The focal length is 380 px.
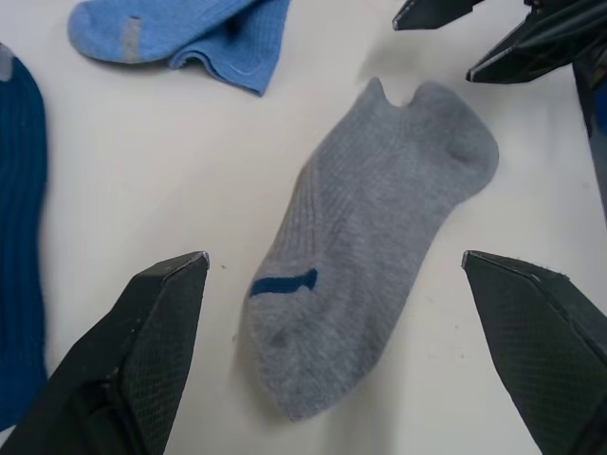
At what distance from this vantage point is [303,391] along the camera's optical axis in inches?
4.89

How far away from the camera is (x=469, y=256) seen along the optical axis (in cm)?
9.9

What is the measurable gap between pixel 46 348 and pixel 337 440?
0.324 feet

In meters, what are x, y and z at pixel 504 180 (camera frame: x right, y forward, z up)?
(0.116, 0.216, 0.027)

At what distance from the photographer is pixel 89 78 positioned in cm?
19.7

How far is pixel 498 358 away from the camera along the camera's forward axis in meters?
0.085

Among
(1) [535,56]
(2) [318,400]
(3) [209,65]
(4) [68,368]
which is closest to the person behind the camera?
(4) [68,368]

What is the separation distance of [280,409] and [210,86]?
173mm

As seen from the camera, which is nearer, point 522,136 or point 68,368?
point 68,368

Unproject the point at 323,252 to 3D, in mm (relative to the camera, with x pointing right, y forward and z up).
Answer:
(8, 155, -11)

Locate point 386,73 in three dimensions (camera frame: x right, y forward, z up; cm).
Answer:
(5.7, 25.5, 10.4)

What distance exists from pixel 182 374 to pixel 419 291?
0.106 metres

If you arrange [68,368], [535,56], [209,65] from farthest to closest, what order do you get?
[209,65], [535,56], [68,368]

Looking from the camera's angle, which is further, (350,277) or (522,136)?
(522,136)

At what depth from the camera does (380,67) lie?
10.14 inches

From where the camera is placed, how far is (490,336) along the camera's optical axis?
8.9cm

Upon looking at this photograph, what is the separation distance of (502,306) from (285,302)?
0.075 metres

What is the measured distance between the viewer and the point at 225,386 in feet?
0.393

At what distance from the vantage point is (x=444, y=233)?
17.9cm

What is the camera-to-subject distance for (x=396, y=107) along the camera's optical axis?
0.230 meters

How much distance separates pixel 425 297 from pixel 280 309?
0.203 feet

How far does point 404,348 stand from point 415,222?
0.205 ft

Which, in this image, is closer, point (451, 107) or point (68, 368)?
point (68, 368)
